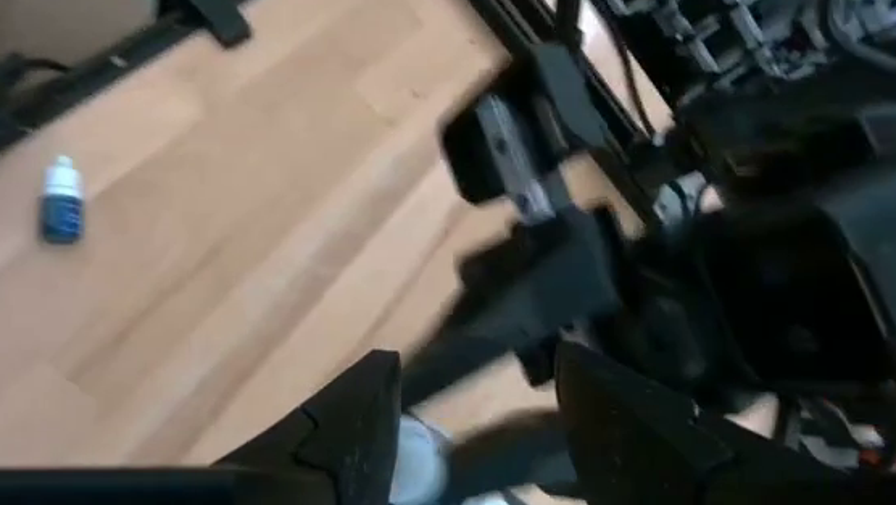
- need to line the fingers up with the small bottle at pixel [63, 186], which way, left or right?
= left
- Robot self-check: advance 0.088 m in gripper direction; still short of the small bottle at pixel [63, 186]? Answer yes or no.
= Yes.
